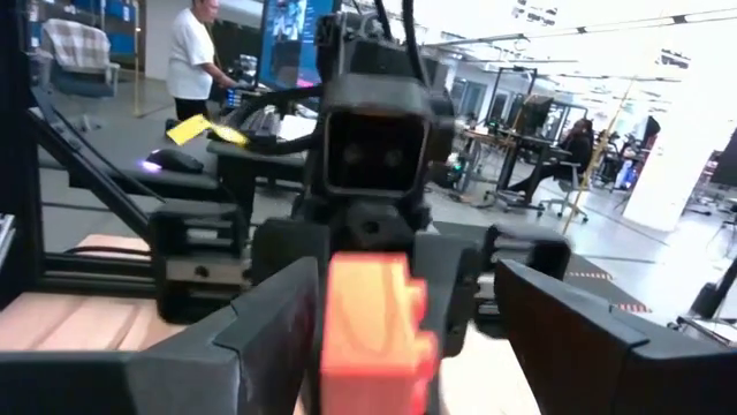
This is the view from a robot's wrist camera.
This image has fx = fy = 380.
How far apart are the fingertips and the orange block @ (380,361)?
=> Close to 1.3 in.
